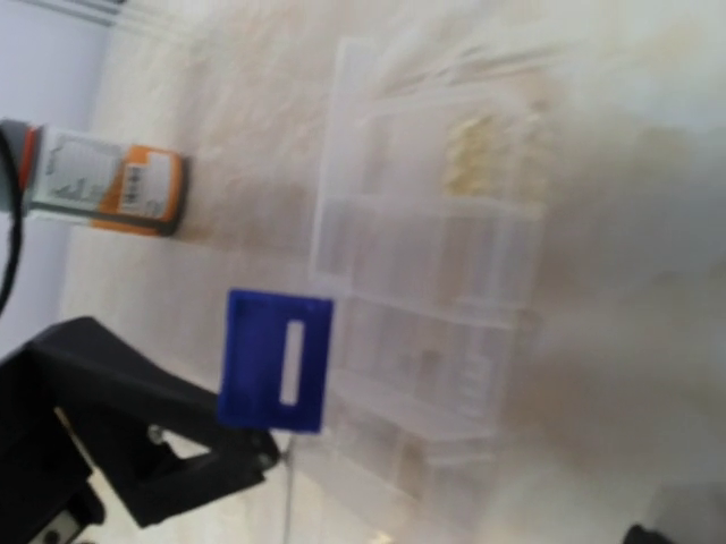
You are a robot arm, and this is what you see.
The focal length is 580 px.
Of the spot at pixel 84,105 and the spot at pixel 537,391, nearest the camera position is the spot at pixel 537,391.
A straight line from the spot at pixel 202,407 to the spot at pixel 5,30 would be 817 millimetres long.
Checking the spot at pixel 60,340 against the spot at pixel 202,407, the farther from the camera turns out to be the spot at pixel 60,340.
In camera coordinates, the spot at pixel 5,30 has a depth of 697 millimetres.
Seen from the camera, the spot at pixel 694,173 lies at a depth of 96 millimetres.
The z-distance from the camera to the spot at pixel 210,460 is 138 millimetres.
